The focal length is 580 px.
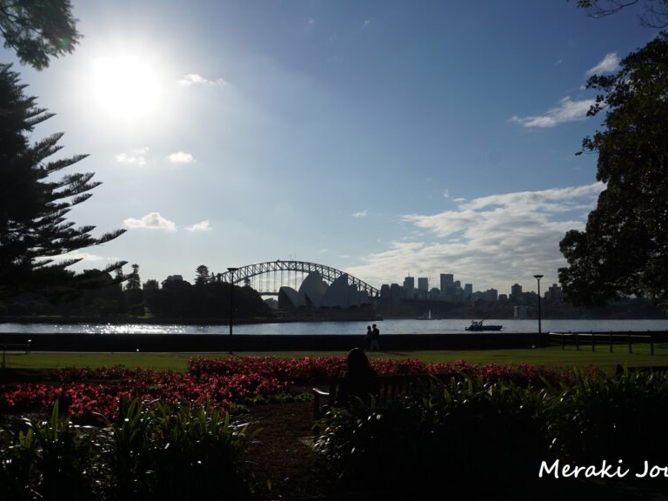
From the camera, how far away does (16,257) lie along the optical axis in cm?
2287

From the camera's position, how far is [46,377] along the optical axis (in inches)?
533

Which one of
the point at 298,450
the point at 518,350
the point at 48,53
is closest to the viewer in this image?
the point at 298,450

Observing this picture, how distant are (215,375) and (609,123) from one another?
10195 mm

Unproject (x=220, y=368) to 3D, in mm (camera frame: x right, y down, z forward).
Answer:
(-2971, 3087, 15196)

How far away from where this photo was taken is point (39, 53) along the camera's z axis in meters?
11.1

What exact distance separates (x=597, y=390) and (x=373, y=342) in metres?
20.8

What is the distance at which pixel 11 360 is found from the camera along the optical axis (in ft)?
66.6

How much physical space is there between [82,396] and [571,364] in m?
14.0

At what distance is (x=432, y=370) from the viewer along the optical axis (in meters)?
12.7

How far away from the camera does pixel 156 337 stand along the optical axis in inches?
1099

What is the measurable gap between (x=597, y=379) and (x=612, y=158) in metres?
7.41

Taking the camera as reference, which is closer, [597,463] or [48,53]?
[597,463]

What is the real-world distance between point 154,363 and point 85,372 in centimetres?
533

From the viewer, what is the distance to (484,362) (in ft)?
60.5

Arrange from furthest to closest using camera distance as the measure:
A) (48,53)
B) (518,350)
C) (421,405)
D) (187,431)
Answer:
(518,350) > (48,53) > (421,405) > (187,431)

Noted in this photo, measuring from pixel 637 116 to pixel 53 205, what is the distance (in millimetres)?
21943

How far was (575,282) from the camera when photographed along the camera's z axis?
32.3 meters

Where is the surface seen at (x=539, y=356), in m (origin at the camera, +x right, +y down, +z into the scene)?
(7.77, 4.00, 21.90)

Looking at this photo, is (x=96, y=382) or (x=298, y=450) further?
(x=96, y=382)

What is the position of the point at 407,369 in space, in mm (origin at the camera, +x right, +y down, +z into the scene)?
(1810, 2928, 14291)

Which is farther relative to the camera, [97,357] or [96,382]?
[97,357]

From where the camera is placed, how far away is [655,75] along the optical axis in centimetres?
1034
